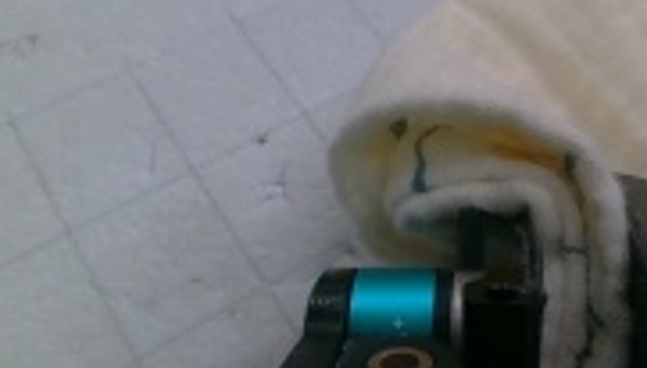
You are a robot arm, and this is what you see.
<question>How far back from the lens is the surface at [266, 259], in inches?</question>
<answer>Approximately 4.7 inches</answer>
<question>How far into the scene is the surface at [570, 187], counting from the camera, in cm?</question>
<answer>Approximately 8.5 centimeters</answer>
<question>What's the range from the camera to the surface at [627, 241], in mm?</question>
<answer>Approximately 80 millimeters</answer>
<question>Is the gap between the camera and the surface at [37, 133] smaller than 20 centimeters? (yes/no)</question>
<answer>Yes</answer>
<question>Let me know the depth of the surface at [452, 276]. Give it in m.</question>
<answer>Approximately 0.080 meters</answer>
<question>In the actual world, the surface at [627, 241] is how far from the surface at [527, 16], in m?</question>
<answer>Approximately 0.037 meters</answer>
